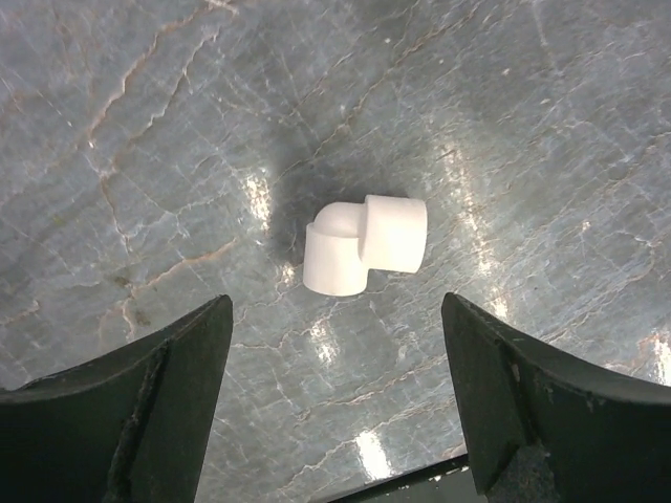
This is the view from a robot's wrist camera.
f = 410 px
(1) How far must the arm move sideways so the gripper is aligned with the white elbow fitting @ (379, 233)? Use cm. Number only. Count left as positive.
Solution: -1.9
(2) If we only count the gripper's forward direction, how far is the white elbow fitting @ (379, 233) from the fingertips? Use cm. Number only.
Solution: 4.9
